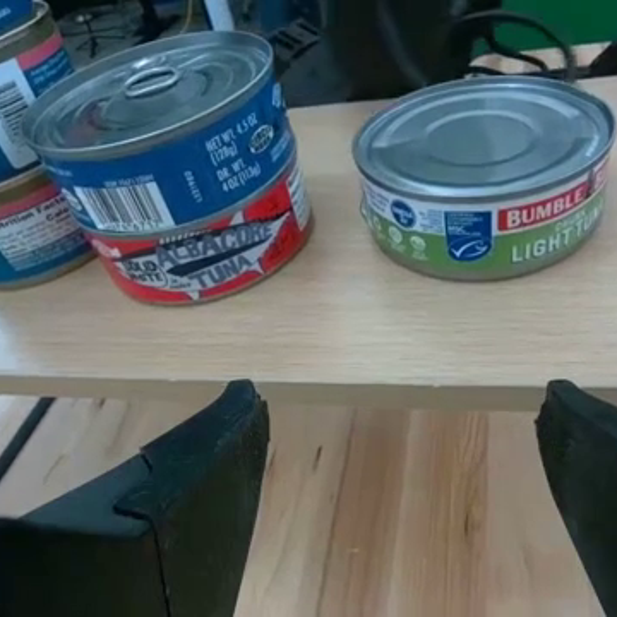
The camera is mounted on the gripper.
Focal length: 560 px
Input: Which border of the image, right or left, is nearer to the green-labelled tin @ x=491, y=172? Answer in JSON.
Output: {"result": "right"}
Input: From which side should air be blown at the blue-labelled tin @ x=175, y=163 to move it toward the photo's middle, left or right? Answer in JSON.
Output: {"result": "left"}
